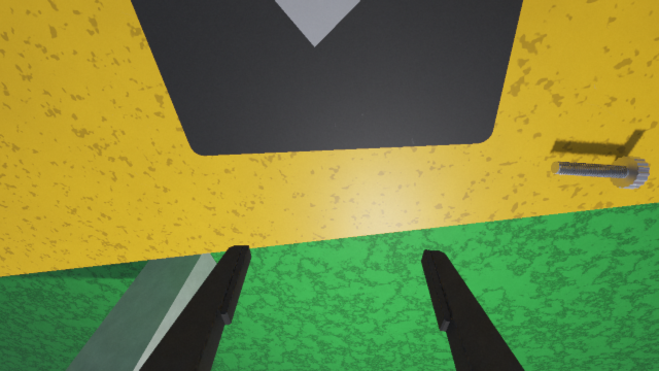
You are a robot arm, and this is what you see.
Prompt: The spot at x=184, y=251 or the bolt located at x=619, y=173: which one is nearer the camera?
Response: The bolt located at x=619, y=173

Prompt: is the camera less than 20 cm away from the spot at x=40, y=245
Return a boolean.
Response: False

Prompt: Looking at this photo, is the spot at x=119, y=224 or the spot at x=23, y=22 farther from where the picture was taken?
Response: The spot at x=119, y=224

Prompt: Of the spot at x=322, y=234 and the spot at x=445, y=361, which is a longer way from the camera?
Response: The spot at x=445, y=361

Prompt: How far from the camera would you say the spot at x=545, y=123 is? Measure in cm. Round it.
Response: 26 cm

